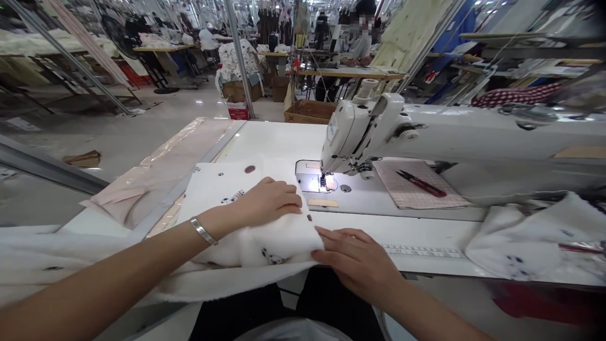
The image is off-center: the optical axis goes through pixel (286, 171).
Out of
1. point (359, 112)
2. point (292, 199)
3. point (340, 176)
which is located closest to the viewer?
point (359, 112)

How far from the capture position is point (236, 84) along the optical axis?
2.124 m

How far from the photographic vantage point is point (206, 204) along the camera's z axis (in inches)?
11.74

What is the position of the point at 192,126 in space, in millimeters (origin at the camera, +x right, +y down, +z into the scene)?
(-329, -207, 519)

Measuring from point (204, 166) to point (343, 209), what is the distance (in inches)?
13.76

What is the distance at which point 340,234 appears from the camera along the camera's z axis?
221mm

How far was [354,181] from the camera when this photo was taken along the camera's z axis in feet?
1.156

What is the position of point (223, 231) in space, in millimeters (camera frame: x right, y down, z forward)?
(-83, 105, 195)

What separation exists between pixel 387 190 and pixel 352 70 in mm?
1775

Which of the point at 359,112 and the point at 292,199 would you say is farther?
the point at 292,199

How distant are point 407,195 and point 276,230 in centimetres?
29.0

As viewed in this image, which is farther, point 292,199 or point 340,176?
point 340,176

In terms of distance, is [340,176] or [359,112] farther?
[340,176]

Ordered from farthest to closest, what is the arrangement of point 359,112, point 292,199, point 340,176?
point 340,176, point 292,199, point 359,112

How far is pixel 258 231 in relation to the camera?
241mm

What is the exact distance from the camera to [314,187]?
33.8cm

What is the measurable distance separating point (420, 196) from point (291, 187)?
0.278 metres

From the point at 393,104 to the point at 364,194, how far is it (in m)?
0.262

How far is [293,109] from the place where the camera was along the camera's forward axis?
1.426m

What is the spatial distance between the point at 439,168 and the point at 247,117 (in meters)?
1.952

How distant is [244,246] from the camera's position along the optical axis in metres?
0.226

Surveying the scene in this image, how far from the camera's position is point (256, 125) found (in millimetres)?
531

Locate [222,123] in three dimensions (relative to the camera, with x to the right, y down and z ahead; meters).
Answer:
(-0.232, -0.227, 0.533)
